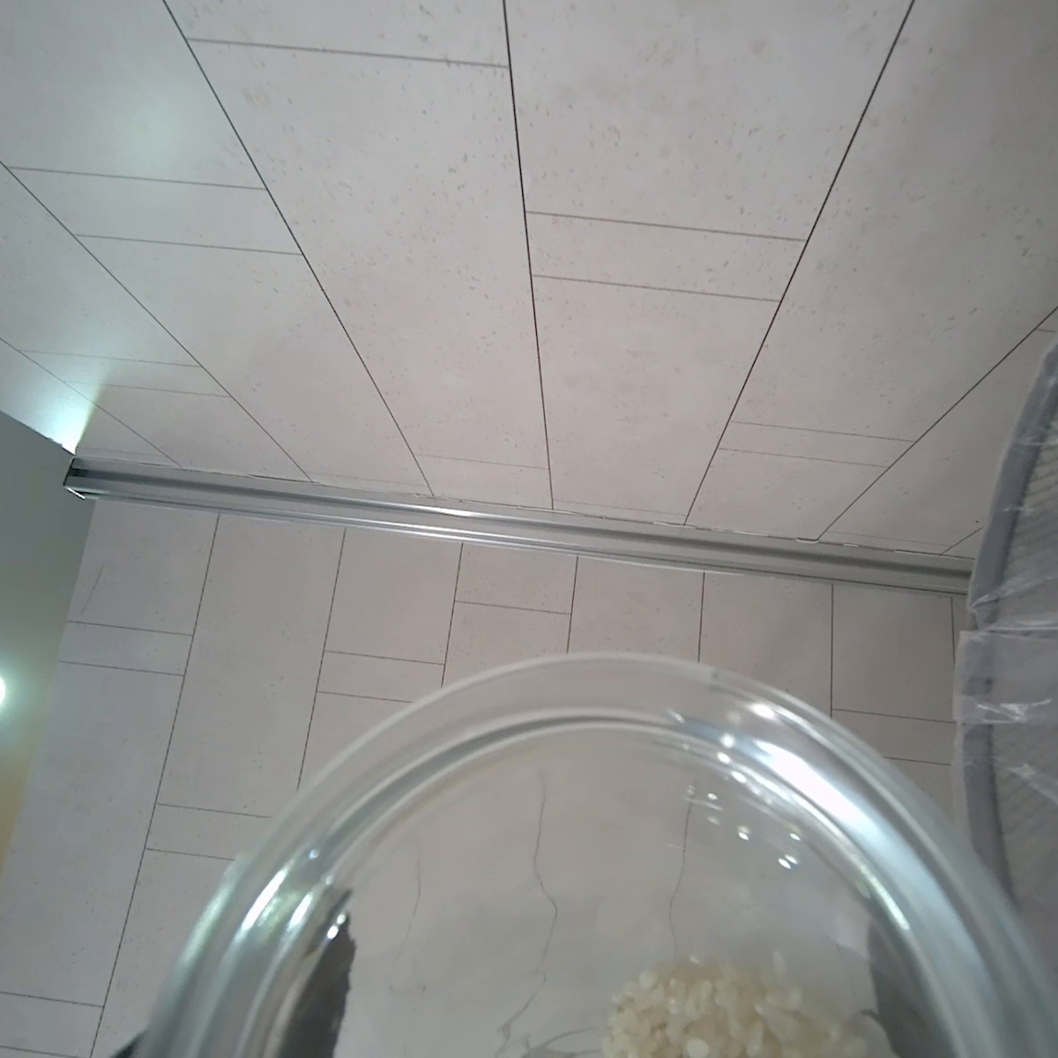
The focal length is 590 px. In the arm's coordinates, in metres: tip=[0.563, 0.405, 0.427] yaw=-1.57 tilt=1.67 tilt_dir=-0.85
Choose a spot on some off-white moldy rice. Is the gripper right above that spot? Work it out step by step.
Off-white moldy rice: at (743, 1023)
Spot straight below the gripper: (600, 899)
Error right in the image: about -0.006 m (measured in the arm's xy plane; from this camera angle, the point appears right of the landing spot)
Error up in the image: about -0.030 m
Image right, in the arm's axes = (cos(yaw), sin(yaw)) = (cos(-1.57), sin(-1.57)) = (0.001, -1.000)
Image up, in the arm's axes = (-sin(yaw), cos(yaw)) = (1.000, 0.001)
Move = error right * image right + error up * image up = -0.006 * (0.001, -1.000) + (-0.030) * (1.000, 0.001) = (-0.030, 0.006) m
Target = tip + move = (0.563, 0.405) + (-0.030, 0.006) = (0.533, 0.411) m
Distance to move = sqrt((-0.030)^2 + 0.006^2) = 0.031 m
Lined up (within 0.02 m)? 0.031 >= 0.02, so no
